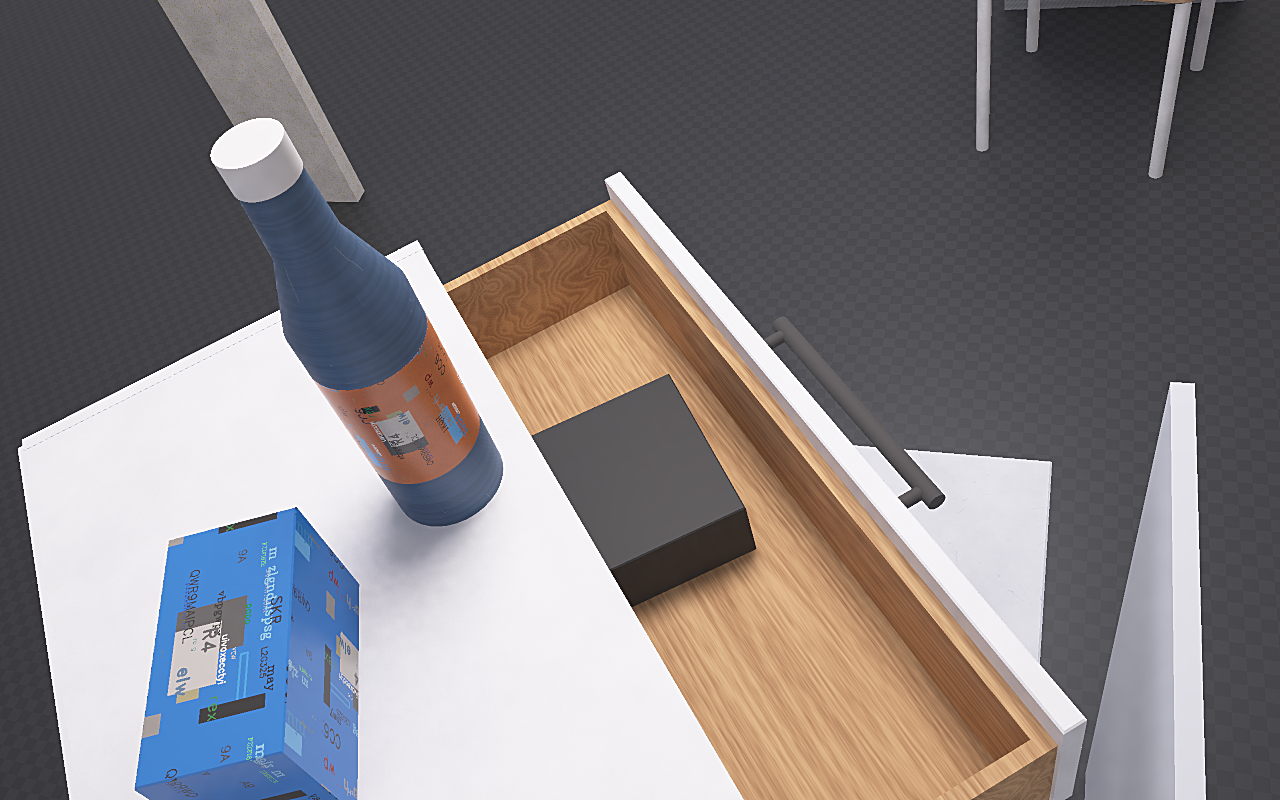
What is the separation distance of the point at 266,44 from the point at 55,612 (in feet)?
7.66

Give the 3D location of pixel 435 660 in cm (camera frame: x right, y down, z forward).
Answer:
(-9.8, 12.5, 55.2)

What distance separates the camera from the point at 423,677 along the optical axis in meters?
0.55

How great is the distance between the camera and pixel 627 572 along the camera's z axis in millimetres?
636

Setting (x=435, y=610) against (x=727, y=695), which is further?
(x=727, y=695)

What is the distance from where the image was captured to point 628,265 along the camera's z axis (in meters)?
0.80

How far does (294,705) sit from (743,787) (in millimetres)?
234

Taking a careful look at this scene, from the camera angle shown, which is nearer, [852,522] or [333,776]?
[333,776]

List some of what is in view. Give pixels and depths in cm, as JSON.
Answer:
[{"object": "box", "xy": [253, 668], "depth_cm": 48.2}]

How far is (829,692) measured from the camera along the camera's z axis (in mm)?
605

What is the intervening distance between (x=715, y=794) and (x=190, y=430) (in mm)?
392

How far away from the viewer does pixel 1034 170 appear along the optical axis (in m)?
2.59

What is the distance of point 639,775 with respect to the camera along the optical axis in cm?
49.5

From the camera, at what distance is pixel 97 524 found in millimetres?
655

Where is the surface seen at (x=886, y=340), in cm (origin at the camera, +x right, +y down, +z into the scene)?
(50.9, -12.3, 237.6)

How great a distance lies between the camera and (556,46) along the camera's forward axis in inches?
130.43

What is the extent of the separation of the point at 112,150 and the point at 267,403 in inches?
126.29

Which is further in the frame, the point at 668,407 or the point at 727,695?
the point at 668,407
